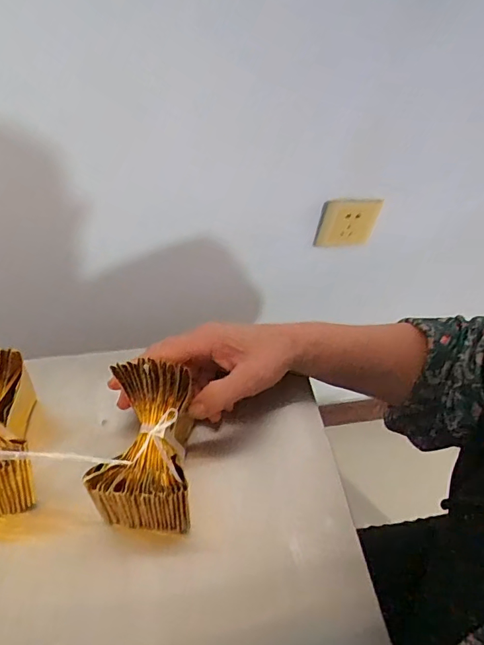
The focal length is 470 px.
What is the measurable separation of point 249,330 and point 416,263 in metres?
0.529

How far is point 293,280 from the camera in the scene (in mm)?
822

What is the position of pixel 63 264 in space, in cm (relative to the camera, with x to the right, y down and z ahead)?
(-27.7, -9.1, 73.0)

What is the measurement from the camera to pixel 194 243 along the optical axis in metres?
0.729

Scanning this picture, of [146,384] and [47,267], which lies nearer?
[146,384]

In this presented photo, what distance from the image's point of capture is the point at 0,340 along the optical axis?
31.67 inches

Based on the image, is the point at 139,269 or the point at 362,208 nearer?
the point at 362,208

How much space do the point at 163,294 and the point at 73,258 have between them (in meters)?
0.164

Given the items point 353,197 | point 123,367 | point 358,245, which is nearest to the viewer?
point 123,367

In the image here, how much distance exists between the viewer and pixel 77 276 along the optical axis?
756 mm

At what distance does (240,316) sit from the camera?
878 mm

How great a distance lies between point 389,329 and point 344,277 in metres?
0.387

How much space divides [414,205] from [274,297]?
28.2cm

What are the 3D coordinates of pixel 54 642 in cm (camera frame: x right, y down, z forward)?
(-20.4, 34.8, 51.2)

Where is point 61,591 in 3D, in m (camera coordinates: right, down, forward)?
(-0.206, 0.307, 0.537)

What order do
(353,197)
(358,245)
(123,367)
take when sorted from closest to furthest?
(123,367)
(353,197)
(358,245)

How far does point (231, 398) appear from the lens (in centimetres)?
36.9

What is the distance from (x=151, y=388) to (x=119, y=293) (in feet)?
1.578

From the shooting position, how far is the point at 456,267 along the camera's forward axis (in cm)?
82.5

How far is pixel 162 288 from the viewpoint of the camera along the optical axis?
810mm

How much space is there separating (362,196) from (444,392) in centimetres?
33.8

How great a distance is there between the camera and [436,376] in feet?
1.425

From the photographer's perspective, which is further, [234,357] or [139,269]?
[139,269]
